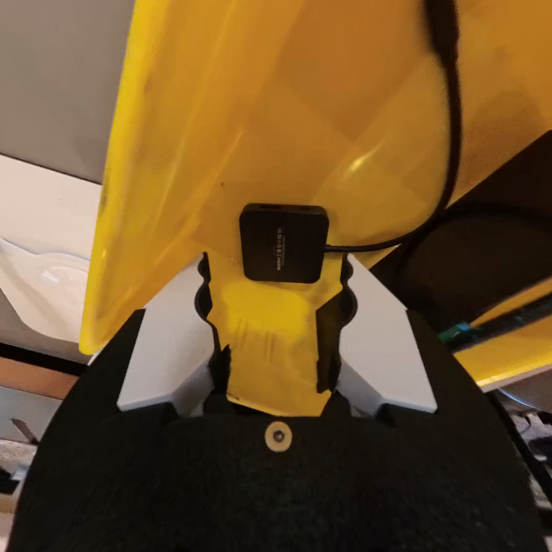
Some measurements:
The thin black lead @ 367,246 vs the point at 273,80: is the first one nearer the camera? Answer: no
What depth would a depth sensor at the camera report for the black square switch @ 283,242? Give it in millimetres. No need to be exact. Spell it out. Answer: one hundred sixty-five millimetres
Depth to the bin @ 268,119, please. Give it in millimetres. No need to be exact. Spell it out. Answer: one hundred thirty-two millimetres
Please tell me the depth of the black divider @ 477,262 as seen from the camera. Give it in millimetres. No need to be exact. Spell it out. Answer: one hundred twenty millimetres
For this image, determine the depth of the point at 511,204. Give it in millimetres. No need to be exact. Spell it out. Answer: one hundred twenty-one millimetres
how far away is the point at 69,380 from the camera in this shot
Give it in millimetres. No need to be exact. Spell it out. Answer: three hundred sixteen millimetres
What's the distance to the point at 404,197 from the camera position? Give it in millimetres. No need to be exact. Spell it out. Answer: one hundred fifty-three millimetres
